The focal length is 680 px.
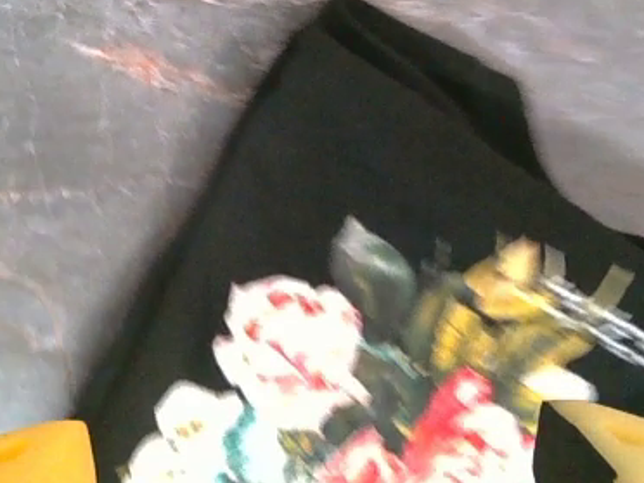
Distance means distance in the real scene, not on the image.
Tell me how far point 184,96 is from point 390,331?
0.367 ft

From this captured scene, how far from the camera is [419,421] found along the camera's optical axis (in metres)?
0.265

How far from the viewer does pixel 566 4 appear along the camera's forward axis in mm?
299

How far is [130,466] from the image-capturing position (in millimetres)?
233

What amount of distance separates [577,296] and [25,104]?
210 mm

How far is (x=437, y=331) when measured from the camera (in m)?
0.256

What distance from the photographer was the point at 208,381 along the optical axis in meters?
0.235

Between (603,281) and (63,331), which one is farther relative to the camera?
(603,281)

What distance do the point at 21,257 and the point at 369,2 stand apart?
0.518 ft

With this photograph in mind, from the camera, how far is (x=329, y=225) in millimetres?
233

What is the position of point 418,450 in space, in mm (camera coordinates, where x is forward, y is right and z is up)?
(270, 37, -80)

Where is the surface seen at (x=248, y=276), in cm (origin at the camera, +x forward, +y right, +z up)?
(23.0, -2.5, -1.1)

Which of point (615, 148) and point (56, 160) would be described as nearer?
point (56, 160)

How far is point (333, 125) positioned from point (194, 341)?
0.086 metres

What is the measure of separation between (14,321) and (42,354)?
0.051ft

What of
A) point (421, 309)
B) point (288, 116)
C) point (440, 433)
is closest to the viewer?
point (288, 116)

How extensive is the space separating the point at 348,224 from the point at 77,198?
0.306 ft

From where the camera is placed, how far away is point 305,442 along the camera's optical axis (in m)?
0.249

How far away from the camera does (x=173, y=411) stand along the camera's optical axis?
9.22 inches

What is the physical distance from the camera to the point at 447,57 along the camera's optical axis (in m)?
0.273

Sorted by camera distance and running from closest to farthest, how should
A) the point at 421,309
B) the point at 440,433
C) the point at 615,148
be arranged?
the point at 421,309 → the point at 440,433 → the point at 615,148

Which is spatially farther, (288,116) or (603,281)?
(603,281)

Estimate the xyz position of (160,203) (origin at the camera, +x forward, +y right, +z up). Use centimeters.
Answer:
(24.3, -5.8, 1.4)
